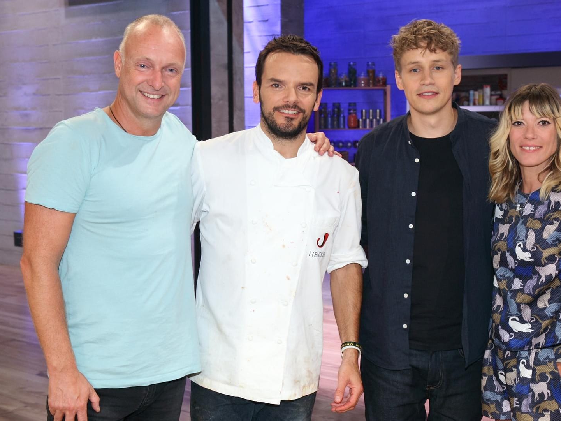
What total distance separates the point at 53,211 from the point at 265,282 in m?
0.56

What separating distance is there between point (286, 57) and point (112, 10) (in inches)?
197

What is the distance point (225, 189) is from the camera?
1858mm

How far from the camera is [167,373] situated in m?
1.76

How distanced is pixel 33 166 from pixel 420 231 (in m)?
1.11

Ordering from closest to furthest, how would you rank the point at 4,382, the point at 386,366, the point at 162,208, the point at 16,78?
the point at 162,208 < the point at 386,366 < the point at 4,382 < the point at 16,78

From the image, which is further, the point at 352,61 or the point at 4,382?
the point at 352,61

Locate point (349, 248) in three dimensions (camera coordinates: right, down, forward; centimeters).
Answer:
(20, 11, 200)

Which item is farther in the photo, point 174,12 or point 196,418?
point 174,12

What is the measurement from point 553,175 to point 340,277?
26.7 inches

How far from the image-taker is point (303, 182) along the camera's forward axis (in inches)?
74.2

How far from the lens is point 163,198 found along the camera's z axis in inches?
68.1

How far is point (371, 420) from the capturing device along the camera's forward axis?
2.11m

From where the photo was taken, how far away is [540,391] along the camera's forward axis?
1.84m

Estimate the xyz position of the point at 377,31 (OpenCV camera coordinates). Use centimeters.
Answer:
(124, -230, 870)

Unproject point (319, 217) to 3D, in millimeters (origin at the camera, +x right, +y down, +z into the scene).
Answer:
(108, 21, 1897)

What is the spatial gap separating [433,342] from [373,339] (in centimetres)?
19

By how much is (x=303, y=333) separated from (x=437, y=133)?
768 millimetres

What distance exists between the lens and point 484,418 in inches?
133

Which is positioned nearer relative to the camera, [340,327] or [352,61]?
[340,327]

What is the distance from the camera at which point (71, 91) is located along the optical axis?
270 inches

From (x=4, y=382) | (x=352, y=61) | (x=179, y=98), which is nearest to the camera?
(x=4, y=382)

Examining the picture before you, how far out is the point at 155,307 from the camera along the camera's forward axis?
1.73m
